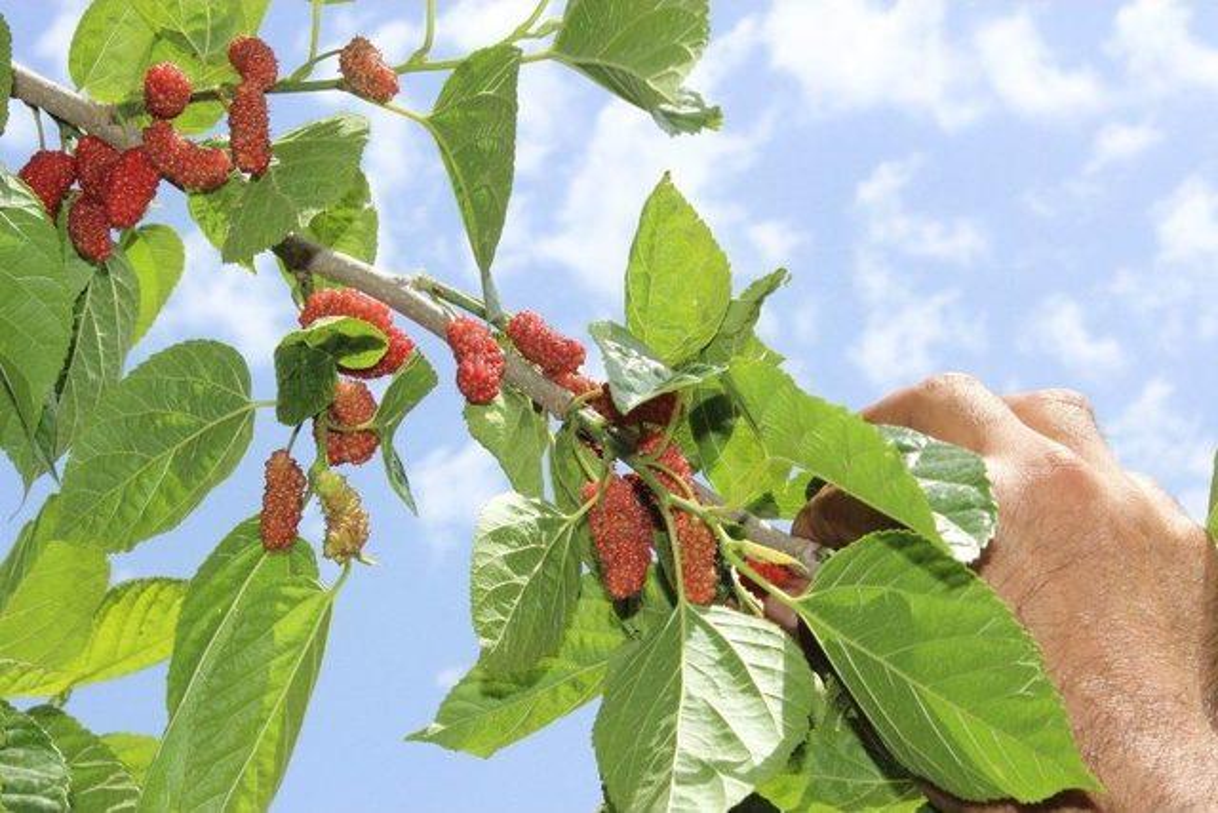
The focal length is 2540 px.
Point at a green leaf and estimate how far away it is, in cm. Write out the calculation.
Pixel: (941, 669)
Edge pixels: (834, 555), (1055, 791)
Apparent span = sqrt((1055 - 834)^2 + (791 - 555)^2) = 323 px
Physical span ≈ 6.8 cm
Distance from the camera = focal length * physical span / apparent span = 2540 * 6.8 / 323 = 53.5 cm
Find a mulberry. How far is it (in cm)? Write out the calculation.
Pixel: (621, 535)
Edge pixels: (615, 475), (628, 596)
Apparent span = sqrt((628 - 615)^2 + (596 - 475)^2) = 122 px
Physical span ≈ 2.7 cm
Distance from the camera = focal length * physical span / apparent span = 2540 * 2.7 / 122 = 56.2 cm
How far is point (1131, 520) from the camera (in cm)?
57.1
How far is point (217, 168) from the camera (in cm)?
61.3
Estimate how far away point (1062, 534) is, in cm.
56.3
